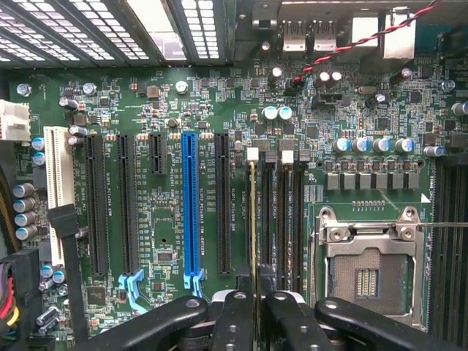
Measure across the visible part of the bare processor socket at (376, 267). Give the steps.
Real size ≈ 6.8 cm
Opposite edges: (324, 267), (423, 268)
Size in the image = √((423 - 324)² + (268 - 267)²) = 99 px
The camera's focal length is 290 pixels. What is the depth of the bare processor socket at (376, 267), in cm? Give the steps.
Depth = focal length × real size / size in the image = 290 × 6.8 / 99 = 19.9 cm
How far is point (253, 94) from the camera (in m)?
0.184
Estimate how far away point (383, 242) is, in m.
0.186
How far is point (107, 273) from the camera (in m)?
0.193
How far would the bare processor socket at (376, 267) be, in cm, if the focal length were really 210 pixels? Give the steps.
Depth = focal length × real size / size in the image = 210 × 6.8 / 99 = 14.4 cm
